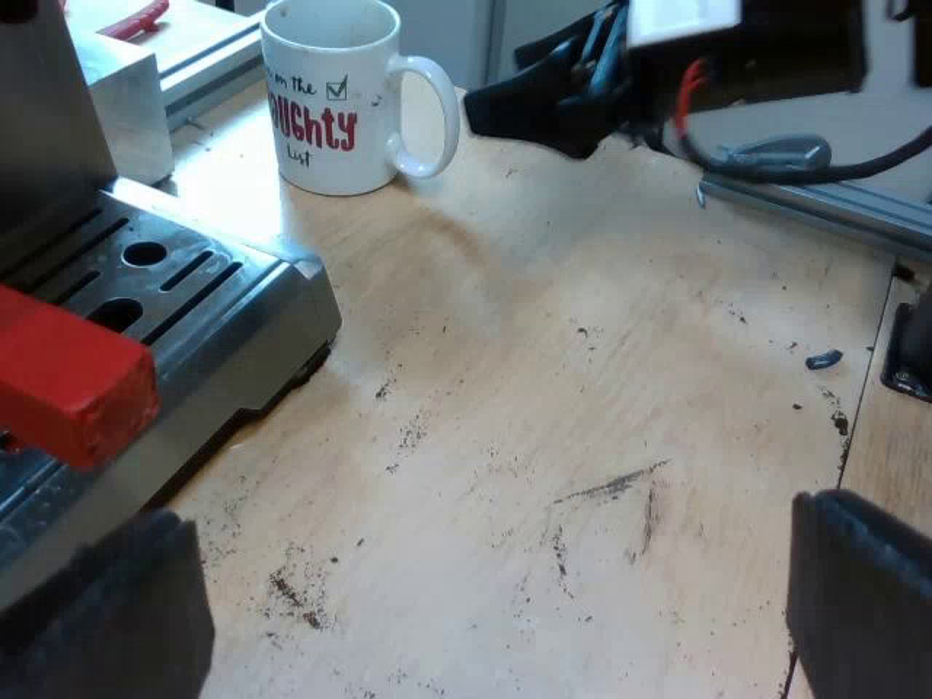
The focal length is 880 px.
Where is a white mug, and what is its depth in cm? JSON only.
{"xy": [332, 95], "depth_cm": 50.4}
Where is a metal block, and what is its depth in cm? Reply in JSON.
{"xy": [127, 102], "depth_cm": 49.1}
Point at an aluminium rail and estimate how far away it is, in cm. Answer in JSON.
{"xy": [816, 197], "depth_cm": 58.2}
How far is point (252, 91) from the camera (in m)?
0.64
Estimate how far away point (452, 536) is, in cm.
37.4
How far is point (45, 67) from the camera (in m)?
0.39
